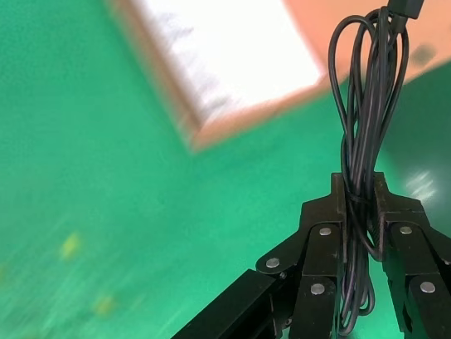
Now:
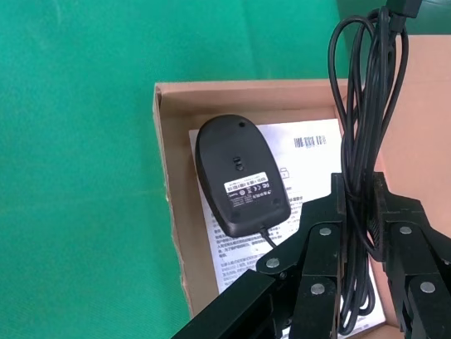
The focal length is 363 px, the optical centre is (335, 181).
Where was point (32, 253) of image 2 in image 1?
[43, 39]
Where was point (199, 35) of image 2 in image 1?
out of view
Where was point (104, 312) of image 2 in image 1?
[110, 77]
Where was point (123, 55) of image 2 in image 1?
out of view
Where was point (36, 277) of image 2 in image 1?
[53, 55]
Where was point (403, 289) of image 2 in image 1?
on the gripper
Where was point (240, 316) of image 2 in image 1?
on the gripper
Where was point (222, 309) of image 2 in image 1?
on the gripper
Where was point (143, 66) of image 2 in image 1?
out of view
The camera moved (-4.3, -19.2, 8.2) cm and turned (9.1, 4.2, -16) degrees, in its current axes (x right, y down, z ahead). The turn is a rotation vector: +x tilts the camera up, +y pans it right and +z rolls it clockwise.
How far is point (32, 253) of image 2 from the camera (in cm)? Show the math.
In image 1: (43, 39)
Lens distortion: too large to triangulate
Depth by eye: about 23.7 cm
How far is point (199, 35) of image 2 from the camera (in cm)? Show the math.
In image 1: out of view, so can't triangulate
Depth by eye: about 32.7 cm
